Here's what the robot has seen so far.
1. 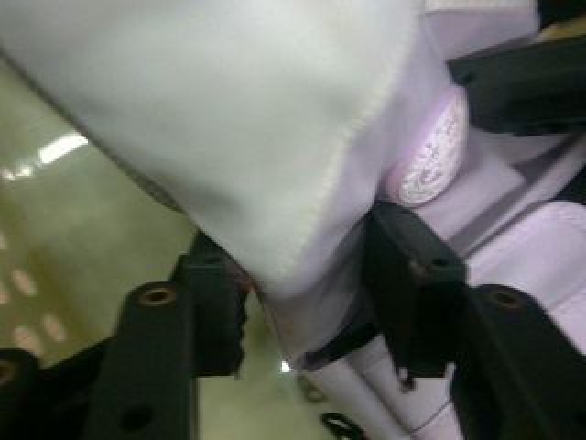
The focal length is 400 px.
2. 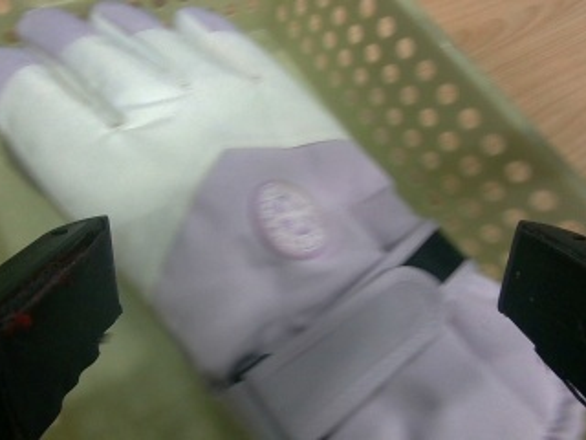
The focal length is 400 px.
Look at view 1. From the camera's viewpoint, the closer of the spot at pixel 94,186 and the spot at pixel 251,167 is the spot at pixel 251,167.
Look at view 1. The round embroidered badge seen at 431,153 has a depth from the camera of 0.08m.
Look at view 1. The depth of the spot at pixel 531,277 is 0.10m.
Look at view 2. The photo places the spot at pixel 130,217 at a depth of 0.13m.
